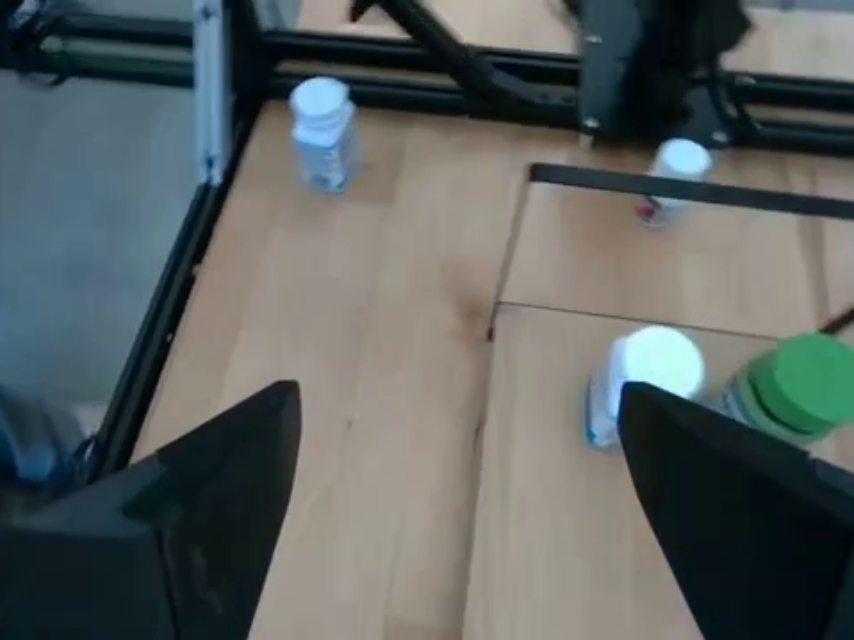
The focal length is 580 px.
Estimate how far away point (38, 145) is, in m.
1.651
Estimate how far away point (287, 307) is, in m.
0.449
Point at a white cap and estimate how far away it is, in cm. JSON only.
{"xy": [681, 163], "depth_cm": 41.8}
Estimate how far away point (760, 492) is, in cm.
7.1
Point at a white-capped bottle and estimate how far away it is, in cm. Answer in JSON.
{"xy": [321, 104], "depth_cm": 43.4}
